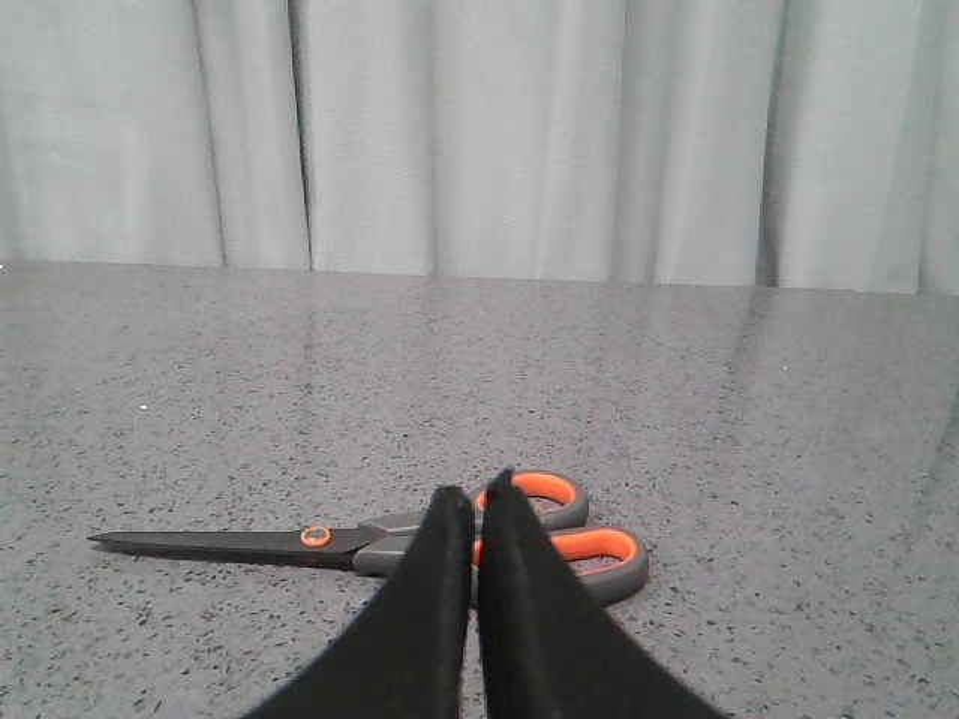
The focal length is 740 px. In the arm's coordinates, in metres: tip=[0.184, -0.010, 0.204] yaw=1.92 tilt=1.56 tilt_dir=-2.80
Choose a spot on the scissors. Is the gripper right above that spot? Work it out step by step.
Scissors: at (388, 539)
Where the gripper would land: below the picture
Error right in the picture: about -0.026 m
Error up in the picture: about 0.125 m
Picture right, in the arm's axes = (cos(yaw), sin(yaw)) = (cos(1.92), sin(1.92)) = (-0.342, 0.940)
Picture up, in the arm's axes = (-sin(yaw), cos(yaw)) = (-0.940, -0.342)
Move = error right * picture right + error up * picture up = -0.026 * (-0.342, 0.940) + 0.125 * (-0.940, -0.342) = (-0.109, -0.067) m
Target = tip + move = (0.184, -0.010) + (-0.109, -0.067) = (0.075, -0.077) m
Length of the move = sqrt((-0.109)^2 + (-0.067)^2) = 0.128 m
Lined up (within 0.02 m)? 0.128 >= 0.02, so no
